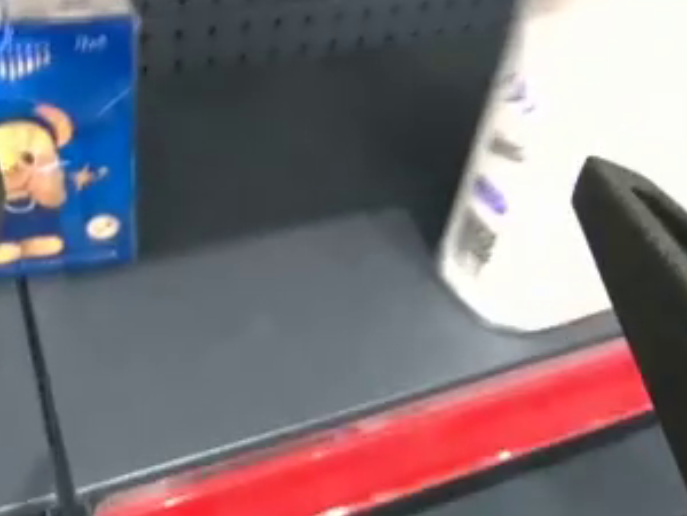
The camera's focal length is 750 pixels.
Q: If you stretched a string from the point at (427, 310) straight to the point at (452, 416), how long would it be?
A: approx 6.3cm
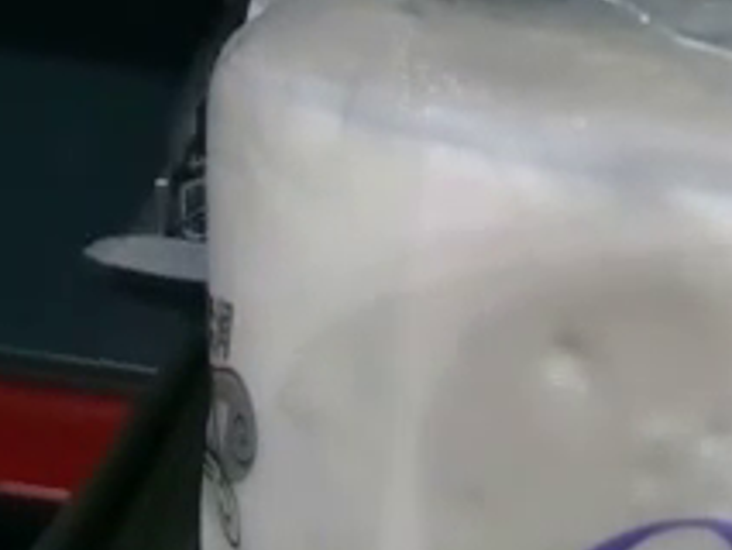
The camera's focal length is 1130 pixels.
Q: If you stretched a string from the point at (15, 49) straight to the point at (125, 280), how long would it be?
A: approx 11.1cm
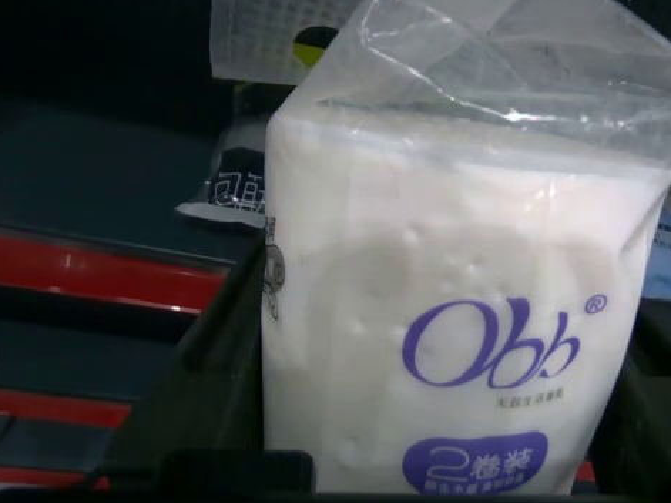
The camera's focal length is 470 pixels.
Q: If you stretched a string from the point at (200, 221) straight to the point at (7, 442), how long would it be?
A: approx 90.7cm
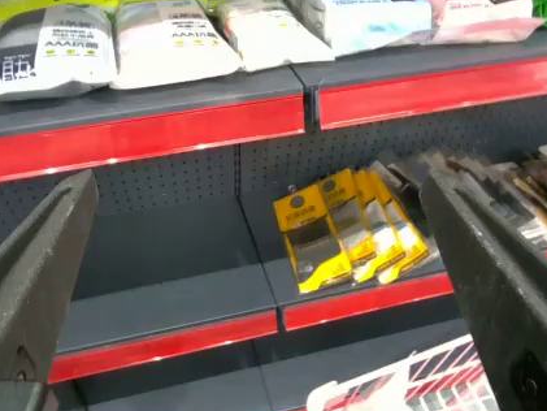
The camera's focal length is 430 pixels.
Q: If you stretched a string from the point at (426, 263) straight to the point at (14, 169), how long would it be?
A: approx 66.3cm
